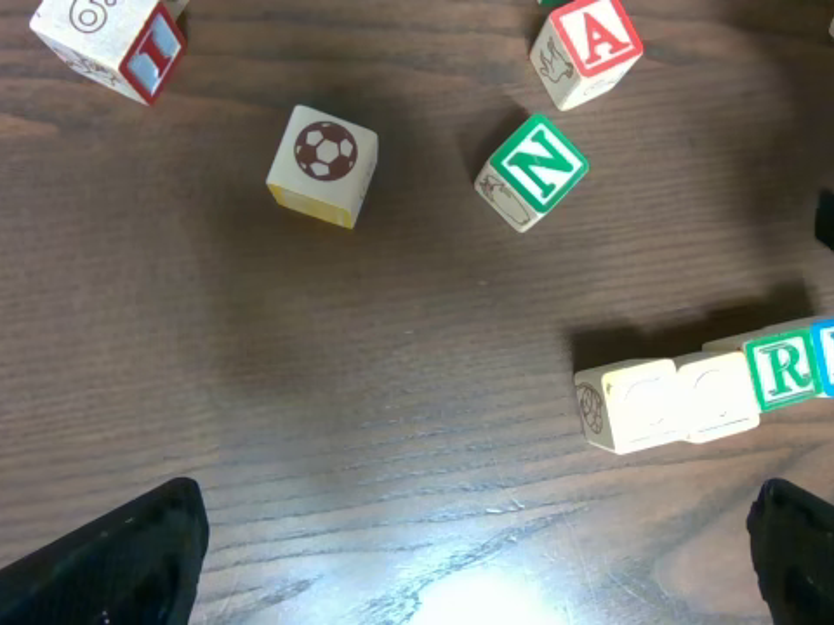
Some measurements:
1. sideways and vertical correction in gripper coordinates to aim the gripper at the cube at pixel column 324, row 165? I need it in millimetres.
Left by 51 millimetres and up by 33 millimetres
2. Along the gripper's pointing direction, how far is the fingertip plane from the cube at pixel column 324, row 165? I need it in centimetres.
12.5 centimetres
